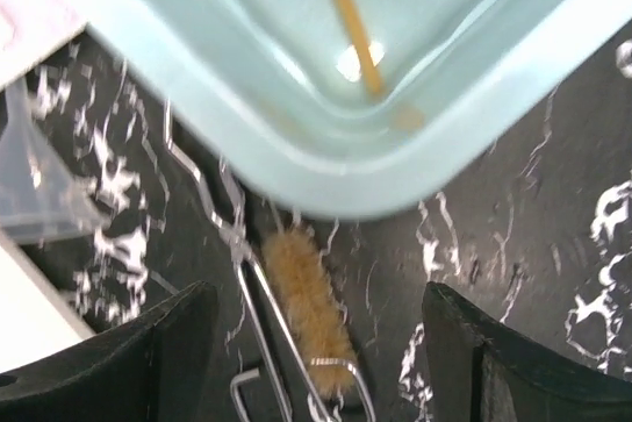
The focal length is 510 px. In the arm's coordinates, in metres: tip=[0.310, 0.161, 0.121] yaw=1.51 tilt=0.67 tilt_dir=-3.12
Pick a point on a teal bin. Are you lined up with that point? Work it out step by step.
Teal bin: at (488, 20)
Spot straight below the gripper: (338, 225)
Error right in the image: about 0.067 m
Error up in the image: about 0.095 m
Image right, in the arm's axes = (cos(yaw), sin(yaw)) = (cos(1.51), sin(1.51)) = (0.061, 0.998)
Image up, in the arm's axes = (-sin(yaw), cos(yaw)) = (-0.998, 0.061)
Move = error right * image right + error up * image up = 0.067 * (0.061, 0.998) + 0.095 * (-0.998, 0.061) = (-0.091, 0.073) m
Target = tip + move = (0.310, 0.161) + (-0.091, 0.073) = (0.219, 0.234) m
Length of the move = sqrt((-0.091)^2 + 0.073^2) = 0.117 m
Lined up (within 0.02 m)? 0.117 >= 0.02, so no
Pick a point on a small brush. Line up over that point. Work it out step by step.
Small brush: at (293, 263)
Spot straight below the gripper: (338, 225)
Error right in the image: about -0.020 m
Error up in the image: about -0.015 m
Image right, in the arm's axes = (cos(yaw), sin(yaw)) = (cos(1.51), sin(1.51)) = (0.061, 0.998)
Image up, in the arm's axes = (-sin(yaw), cos(yaw)) = (-0.998, 0.061)
Move = error right * image right + error up * image up = -0.020 * (0.061, 0.998) + (-0.015) * (-0.998, 0.061) = (0.014, -0.021) m
Target = tip + move = (0.310, 0.161) + (0.014, -0.021) = (0.324, 0.140) m
Length of the move = sqrt(0.014^2 + (-0.021)^2) = 0.025 m
Lined up already (within 0.02 m)? 0.025 >= 0.02, so no
